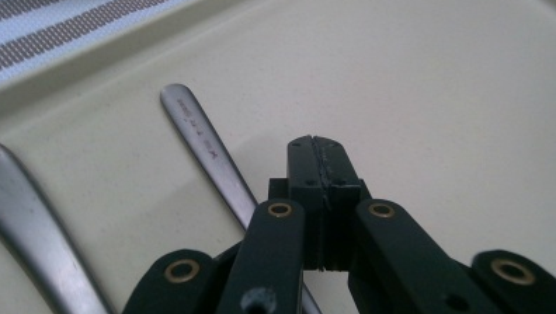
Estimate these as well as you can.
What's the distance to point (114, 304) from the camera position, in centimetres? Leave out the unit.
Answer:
9
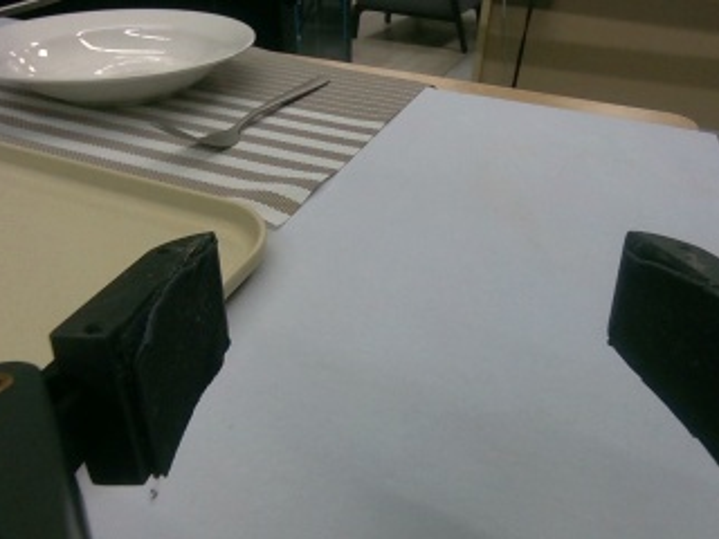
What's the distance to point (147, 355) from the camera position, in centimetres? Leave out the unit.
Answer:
7
